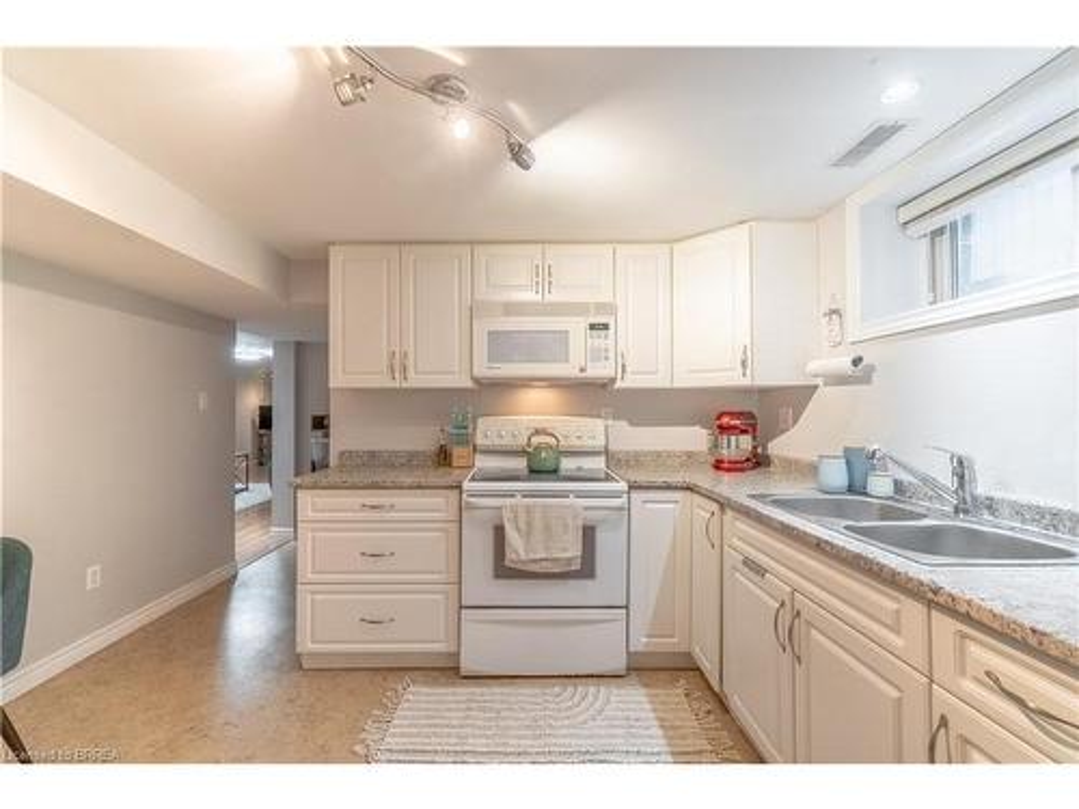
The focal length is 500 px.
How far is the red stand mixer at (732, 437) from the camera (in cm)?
278.5
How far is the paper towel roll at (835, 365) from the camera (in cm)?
212.7
